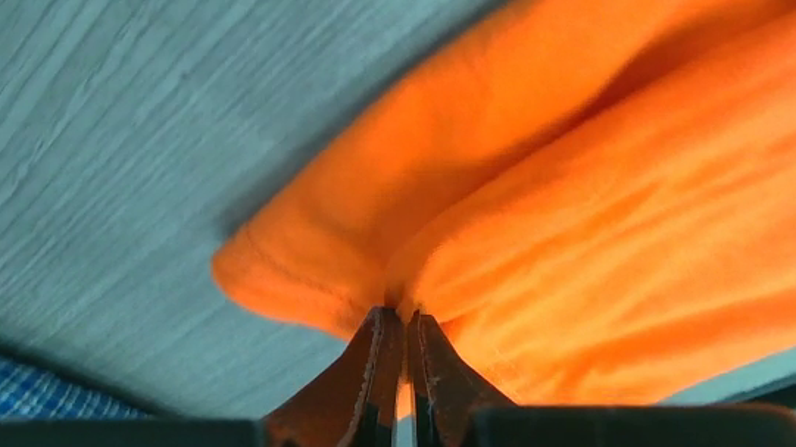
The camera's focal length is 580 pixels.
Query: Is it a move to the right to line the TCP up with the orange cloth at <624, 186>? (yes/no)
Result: yes
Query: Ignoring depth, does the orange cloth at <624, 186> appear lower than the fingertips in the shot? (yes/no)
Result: no
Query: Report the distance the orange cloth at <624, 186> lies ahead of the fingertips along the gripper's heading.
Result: 1.0 in
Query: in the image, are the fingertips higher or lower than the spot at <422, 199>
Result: lower
